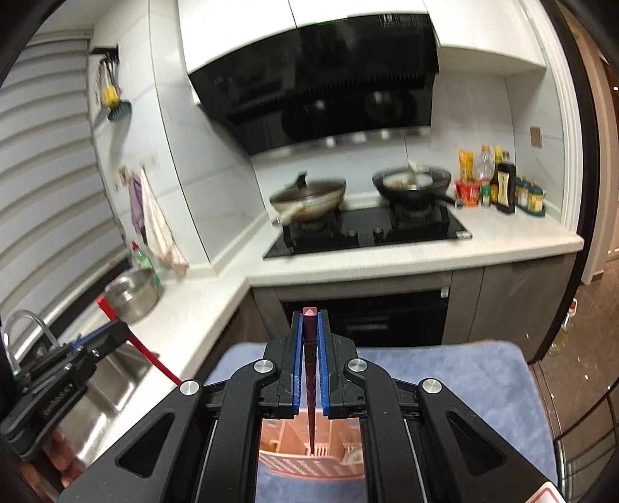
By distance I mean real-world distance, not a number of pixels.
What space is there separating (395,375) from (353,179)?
0.962 meters

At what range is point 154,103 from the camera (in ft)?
1.791

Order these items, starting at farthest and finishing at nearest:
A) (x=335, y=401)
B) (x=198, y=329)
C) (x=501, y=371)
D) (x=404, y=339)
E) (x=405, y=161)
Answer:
(x=405, y=161) > (x=404, y=339) > (x=198, y=329) > (x=501, y=371) > (x=335, y=401)

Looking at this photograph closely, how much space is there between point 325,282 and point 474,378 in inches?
20.56

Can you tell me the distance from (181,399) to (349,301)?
756 millimetres

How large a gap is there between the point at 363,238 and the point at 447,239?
0.302m

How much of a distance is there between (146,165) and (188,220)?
27.8 centimetres

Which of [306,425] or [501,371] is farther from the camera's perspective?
[501,371]

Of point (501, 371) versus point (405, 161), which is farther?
point (405, 161)

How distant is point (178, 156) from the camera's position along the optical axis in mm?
668

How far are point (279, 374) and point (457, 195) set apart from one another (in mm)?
1166

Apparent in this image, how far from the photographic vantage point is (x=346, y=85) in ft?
2.344

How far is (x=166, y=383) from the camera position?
1.399ft

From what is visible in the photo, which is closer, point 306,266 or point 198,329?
point 198,329

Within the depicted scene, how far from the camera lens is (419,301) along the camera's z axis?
0.736m

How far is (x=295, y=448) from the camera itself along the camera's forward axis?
0.274m

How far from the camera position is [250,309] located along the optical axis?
0.818 meters

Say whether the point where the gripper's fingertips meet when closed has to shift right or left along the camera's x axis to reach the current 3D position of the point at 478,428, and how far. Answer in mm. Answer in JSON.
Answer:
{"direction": "right", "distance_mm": 48}

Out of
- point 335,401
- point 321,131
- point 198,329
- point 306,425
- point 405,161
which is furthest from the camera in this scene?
point 405,161

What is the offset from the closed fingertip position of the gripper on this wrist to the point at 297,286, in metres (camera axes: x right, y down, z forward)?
(-0.046, 0.052, 0.665)

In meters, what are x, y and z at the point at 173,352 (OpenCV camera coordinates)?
(-0.360, 0.241, 0.518)

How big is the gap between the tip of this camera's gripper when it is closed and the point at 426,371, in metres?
0.388

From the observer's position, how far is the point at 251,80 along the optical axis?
665 mm

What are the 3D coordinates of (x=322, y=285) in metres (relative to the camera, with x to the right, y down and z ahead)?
(0.036, 0.081, 0.771)

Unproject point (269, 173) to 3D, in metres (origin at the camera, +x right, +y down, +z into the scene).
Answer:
(-0.222, -0.462, 1.204)

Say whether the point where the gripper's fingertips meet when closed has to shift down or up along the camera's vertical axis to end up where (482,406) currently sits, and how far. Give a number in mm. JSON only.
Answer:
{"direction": "down", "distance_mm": 215}

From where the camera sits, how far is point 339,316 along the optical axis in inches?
32.78
